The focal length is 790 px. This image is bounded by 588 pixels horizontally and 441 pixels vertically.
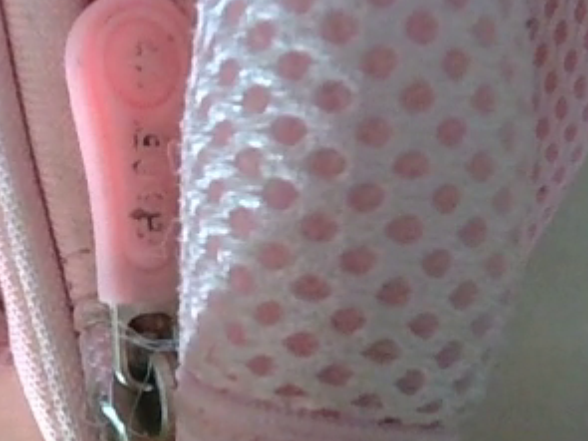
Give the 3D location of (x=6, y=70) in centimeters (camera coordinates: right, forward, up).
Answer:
(-2.9, 7.8, 1.5)

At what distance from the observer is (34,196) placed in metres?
0.078

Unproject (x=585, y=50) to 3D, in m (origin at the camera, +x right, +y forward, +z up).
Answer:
(0.026, 0.077, 0.015)

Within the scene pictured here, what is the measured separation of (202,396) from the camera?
0.061 meters

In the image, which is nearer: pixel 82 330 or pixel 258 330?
pixel 258 330

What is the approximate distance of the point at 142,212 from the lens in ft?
0.245

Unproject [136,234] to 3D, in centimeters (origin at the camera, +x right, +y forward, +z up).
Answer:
(-1.5, 7.5, -0.1)

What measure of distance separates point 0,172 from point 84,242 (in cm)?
1.1

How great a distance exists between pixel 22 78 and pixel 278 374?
0.042 meters

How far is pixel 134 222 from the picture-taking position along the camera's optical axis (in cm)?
7.5

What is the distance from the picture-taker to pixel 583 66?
77mm

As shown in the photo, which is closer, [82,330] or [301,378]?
[301,378]

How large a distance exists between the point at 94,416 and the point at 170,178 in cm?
2.6

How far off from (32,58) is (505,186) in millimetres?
47

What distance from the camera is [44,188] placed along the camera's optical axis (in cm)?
7.9

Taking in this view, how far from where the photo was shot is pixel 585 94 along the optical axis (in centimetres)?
7.8

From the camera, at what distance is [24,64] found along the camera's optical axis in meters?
0.078

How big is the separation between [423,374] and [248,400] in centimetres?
1.3

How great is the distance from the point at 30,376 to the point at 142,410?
13 mm

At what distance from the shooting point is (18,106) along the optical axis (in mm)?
78
